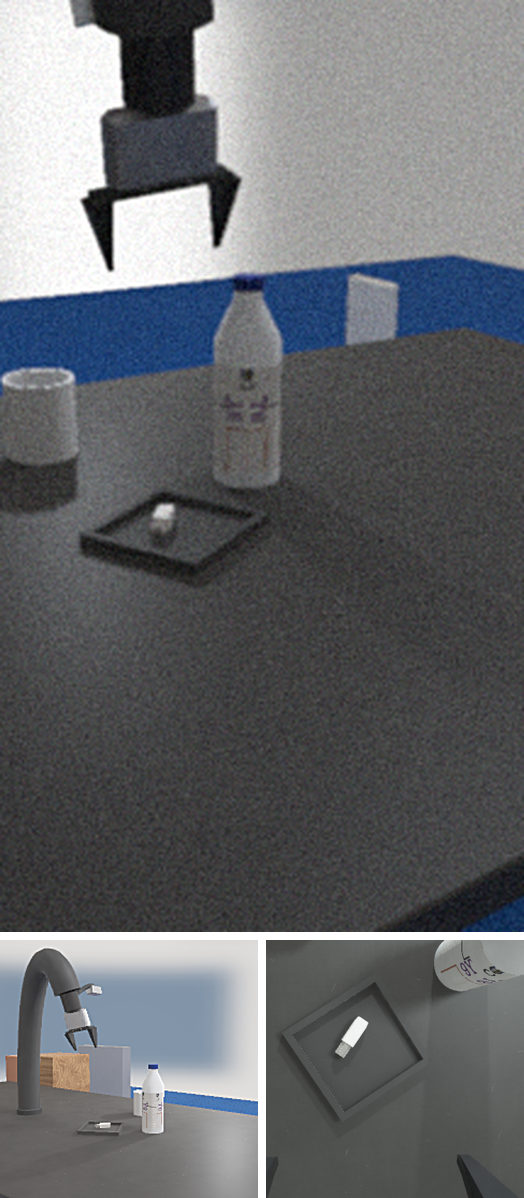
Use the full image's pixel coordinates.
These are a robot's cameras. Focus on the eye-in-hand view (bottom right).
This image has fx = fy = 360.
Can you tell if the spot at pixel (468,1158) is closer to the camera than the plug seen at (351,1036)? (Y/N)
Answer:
Y
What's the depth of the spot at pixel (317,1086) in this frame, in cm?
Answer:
40.1 centimetres
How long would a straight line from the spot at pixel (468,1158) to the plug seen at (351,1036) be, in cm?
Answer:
24.9 centimetres
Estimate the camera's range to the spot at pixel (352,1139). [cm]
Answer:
41.6 centimetres
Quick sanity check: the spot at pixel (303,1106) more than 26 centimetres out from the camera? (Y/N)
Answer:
Y
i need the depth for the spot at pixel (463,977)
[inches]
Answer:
14.4 inches
